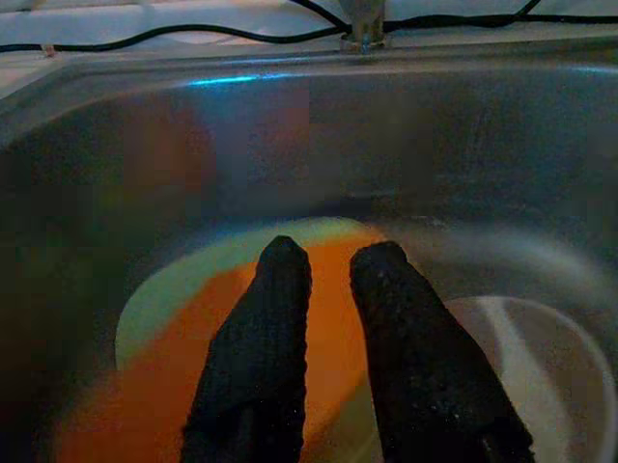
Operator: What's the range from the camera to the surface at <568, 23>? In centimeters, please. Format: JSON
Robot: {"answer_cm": 36}
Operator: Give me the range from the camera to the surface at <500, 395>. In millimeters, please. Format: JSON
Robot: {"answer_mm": 57}
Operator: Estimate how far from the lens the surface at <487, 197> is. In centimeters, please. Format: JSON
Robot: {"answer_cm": 36}
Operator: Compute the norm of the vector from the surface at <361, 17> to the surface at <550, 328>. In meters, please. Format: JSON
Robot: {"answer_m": 0.30}
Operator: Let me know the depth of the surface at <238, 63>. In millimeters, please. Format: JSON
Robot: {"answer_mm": 322}
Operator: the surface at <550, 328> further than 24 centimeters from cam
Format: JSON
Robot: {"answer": true}
